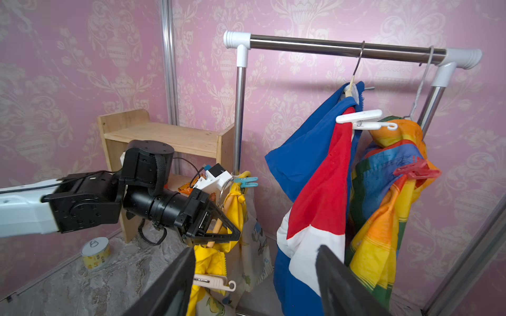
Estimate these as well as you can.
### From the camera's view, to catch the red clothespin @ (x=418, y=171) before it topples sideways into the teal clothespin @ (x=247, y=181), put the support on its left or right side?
Left

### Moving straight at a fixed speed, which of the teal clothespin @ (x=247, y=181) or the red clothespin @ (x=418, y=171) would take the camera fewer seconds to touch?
The red clothespin

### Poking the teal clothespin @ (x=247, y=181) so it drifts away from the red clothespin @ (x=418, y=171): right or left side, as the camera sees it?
Right

